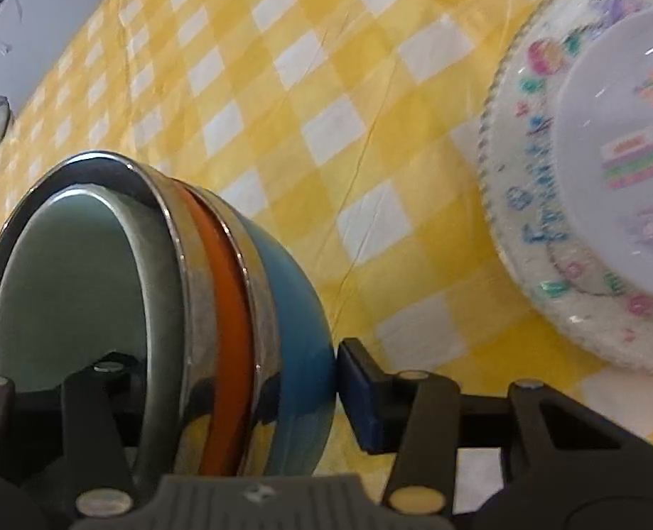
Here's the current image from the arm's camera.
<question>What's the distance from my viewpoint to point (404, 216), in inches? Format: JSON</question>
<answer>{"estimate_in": 8.6}</answer>
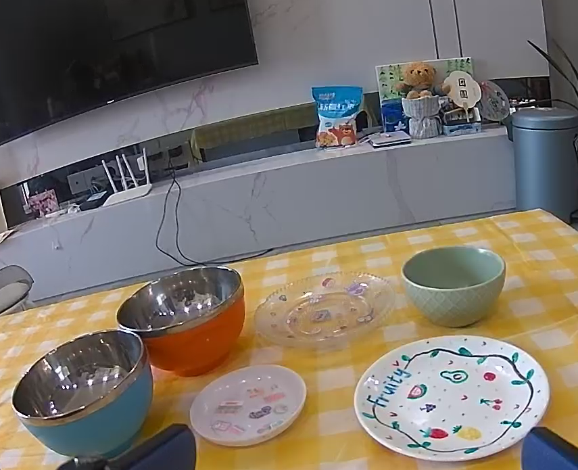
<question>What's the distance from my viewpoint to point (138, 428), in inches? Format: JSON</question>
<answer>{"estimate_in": 14.8}</answer>
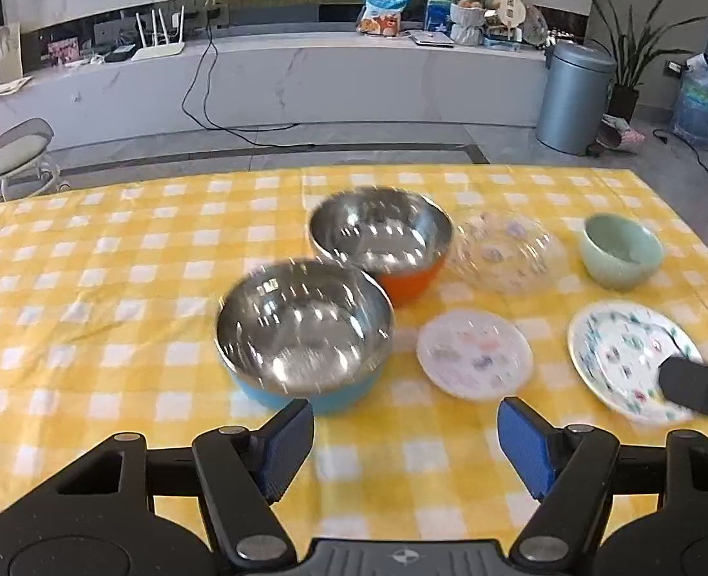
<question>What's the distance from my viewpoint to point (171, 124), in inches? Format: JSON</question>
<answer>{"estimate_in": 65.4}</answer>
